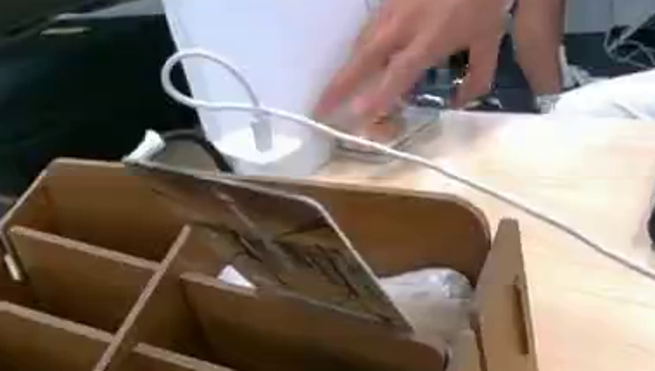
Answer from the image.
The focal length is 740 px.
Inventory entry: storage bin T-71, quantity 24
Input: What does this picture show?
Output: It shows a compartmented organizer on or by a light wooden table, with a cable and someone's hand behind it.
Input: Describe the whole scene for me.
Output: A brown box split into compartments sits in the foreground, with a flat patterned piece and some clear plastic in it. Behind it, a white cable runs across a light wooden table from a tall white object. A person's hand is reaching down near the white object.
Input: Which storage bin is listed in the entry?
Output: The storage bin listed is T-71.
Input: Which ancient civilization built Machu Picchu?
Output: The Inca
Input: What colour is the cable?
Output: White
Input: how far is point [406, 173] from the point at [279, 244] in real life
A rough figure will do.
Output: Roughly 36cm
